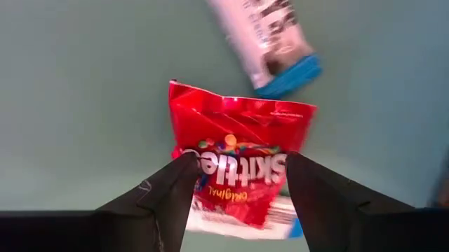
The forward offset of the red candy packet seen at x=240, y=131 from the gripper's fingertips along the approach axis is 0.7 centimetres.
